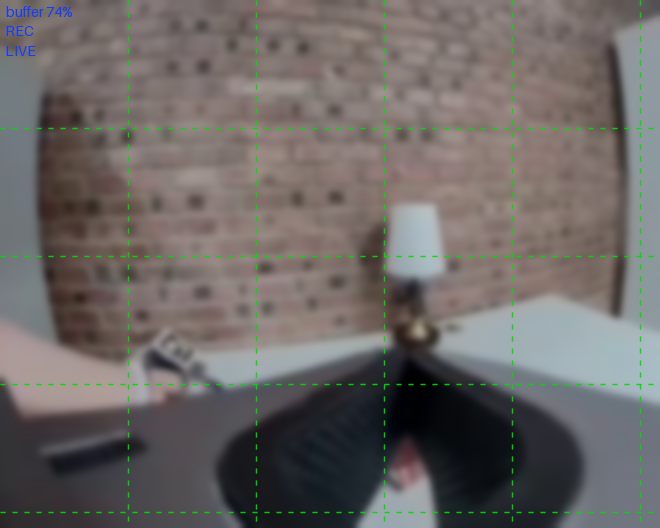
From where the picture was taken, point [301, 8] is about 65.4 cm away.
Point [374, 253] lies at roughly 84.5 cm from the camera.
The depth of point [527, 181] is 85.7 cm.
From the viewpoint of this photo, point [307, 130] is 74.5 cm away.
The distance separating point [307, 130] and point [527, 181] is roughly 76.5 cm.
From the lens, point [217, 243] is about 78.7 cm away.
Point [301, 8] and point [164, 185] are 59.8 cm apart.
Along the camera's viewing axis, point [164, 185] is 73.7 cm out.
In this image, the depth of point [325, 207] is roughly 79.9 cm.
